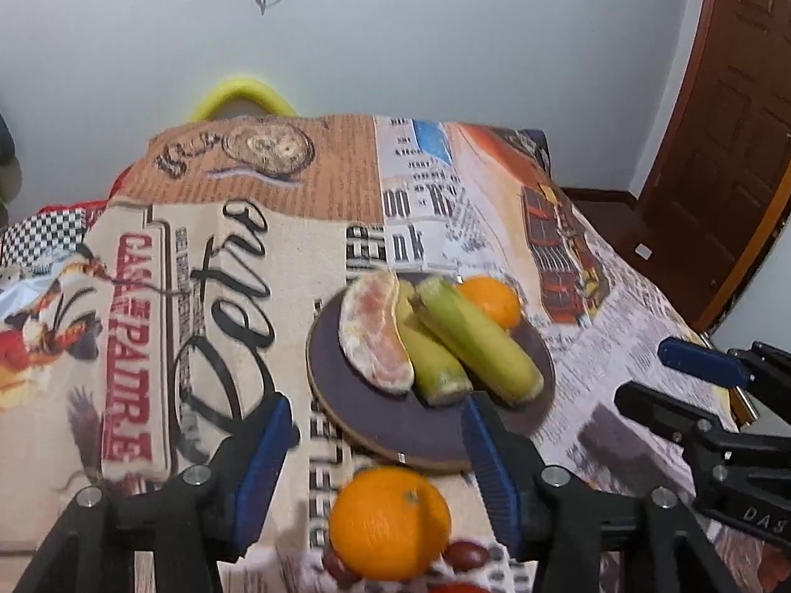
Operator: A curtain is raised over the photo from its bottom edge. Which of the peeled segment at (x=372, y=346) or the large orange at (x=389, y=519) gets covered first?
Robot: The large orange
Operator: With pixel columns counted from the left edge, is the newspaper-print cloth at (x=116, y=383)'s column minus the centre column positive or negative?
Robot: Negative
